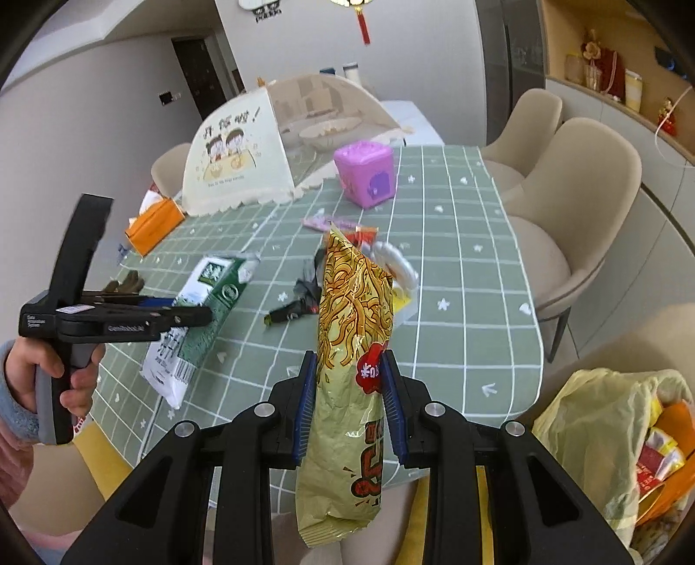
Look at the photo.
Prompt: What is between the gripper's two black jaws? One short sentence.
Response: A yellow snack bag with a noodle picture is between the jaws.

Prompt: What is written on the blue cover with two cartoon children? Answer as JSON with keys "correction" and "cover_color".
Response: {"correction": "The cover with the two cartoon children is white, not blue.", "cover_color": "white"}

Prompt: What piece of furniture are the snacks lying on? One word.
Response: Table

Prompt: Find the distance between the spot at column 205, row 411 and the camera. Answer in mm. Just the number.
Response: 256

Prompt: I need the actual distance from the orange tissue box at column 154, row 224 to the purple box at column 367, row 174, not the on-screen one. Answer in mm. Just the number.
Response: 530

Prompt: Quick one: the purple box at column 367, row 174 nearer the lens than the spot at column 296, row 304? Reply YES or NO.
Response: NO

